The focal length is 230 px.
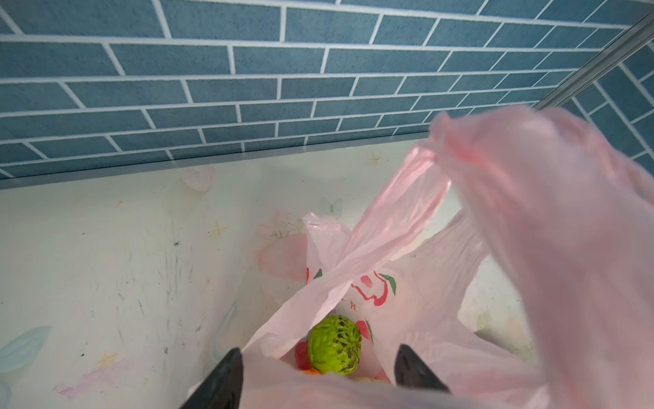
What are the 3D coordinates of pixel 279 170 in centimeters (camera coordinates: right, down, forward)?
(-7.3, -9.2, 42.7)

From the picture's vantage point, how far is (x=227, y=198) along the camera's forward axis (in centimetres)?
38.9

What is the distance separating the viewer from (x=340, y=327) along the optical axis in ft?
0.989

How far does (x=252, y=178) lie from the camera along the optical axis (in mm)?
411

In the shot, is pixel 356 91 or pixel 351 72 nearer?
pixel 351 72

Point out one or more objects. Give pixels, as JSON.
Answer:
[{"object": "plastic bag", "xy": [418, 307]}, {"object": "fruit motif", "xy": [372, 290]}, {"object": "small red character", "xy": [352, 304]}]

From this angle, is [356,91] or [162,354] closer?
[162,354]

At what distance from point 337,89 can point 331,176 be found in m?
0.139

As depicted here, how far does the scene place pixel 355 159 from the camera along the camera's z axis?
0.472 metres

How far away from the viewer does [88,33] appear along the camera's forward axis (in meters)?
0.229

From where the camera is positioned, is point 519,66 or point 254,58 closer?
point 254,58

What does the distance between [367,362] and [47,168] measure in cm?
56.1

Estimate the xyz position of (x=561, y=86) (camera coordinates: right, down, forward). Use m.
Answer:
(0.601, -0.319, 0.567)

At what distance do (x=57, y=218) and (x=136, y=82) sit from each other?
0.728 feet

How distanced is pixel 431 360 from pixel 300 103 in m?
0.372

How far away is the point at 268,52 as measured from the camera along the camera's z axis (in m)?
0.296

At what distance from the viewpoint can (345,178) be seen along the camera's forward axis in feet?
1.480

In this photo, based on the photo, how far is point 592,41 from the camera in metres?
0.463
